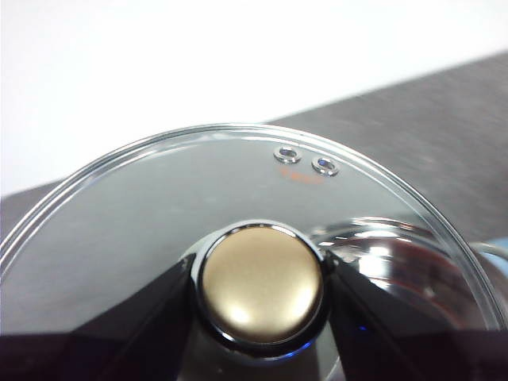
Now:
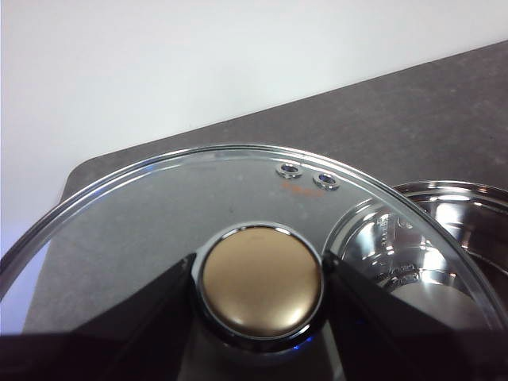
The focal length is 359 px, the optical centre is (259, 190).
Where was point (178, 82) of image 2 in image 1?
[111, 113]
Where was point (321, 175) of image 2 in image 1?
moved
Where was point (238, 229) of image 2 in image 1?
moved
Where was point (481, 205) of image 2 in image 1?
[408, 241]
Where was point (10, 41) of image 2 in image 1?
out of view
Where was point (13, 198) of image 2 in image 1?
out of view
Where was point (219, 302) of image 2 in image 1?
moved
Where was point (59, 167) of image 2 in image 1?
out of view
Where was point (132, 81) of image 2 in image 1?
[60, 112]
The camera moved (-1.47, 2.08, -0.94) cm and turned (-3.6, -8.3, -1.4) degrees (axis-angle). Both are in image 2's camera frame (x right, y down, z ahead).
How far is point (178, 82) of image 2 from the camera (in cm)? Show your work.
Match in image 1: (111, 113)
Lens distortion: small
With the camera's turn undone = (111, 113) rotated by (3.6, 8.3, 1.4) degrees = (169, 90)
Shift in x = 169 − 178 = -9 px, too small to triangulate
Depth ≈ 76.6 cm
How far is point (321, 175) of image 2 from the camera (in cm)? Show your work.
Match in image 1: it moved, so can't triangulate
Depth ≈ 20.0 cm
